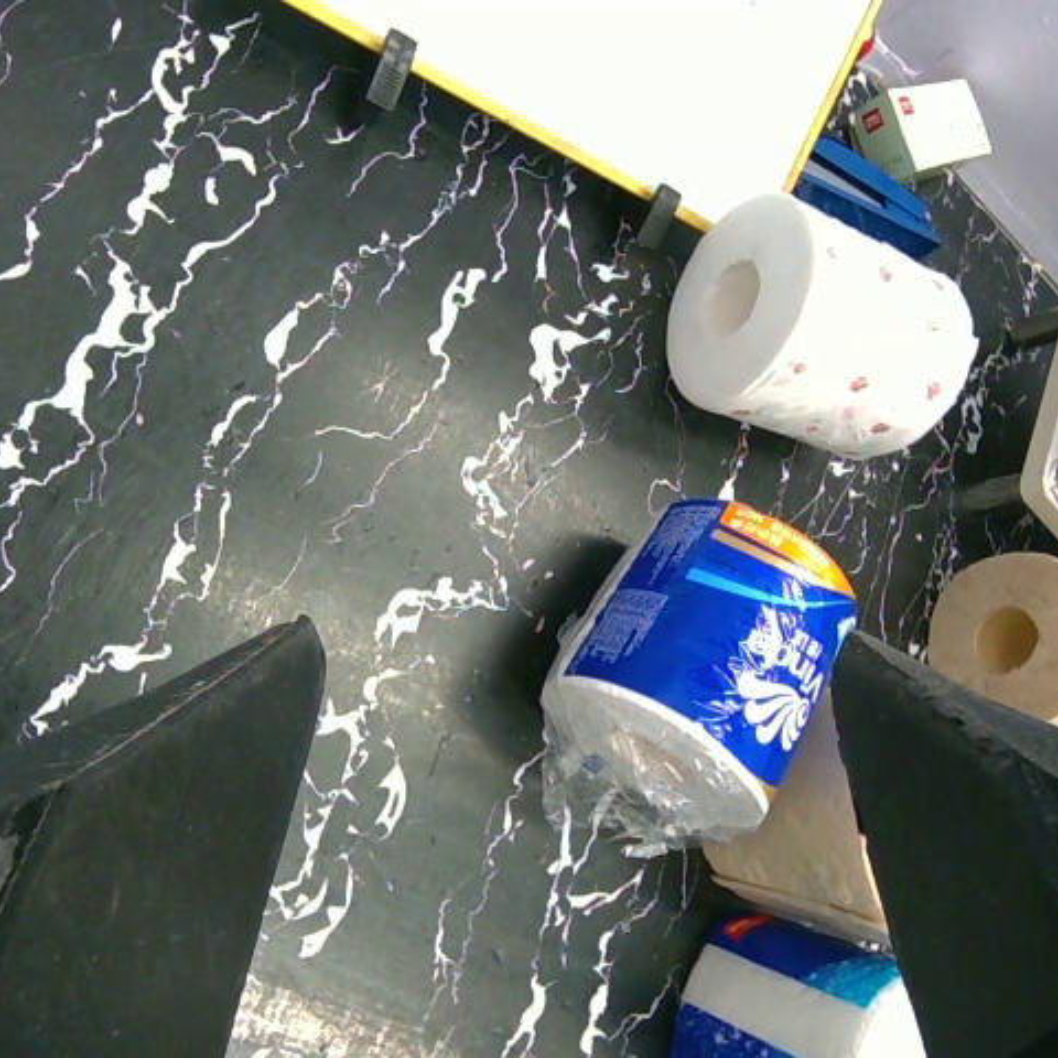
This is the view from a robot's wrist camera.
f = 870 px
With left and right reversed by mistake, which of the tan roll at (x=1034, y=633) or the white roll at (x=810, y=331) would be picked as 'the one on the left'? the tan roll
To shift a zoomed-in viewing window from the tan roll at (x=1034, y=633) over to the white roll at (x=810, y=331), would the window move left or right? left
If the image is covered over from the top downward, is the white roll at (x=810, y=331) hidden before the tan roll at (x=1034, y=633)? yes
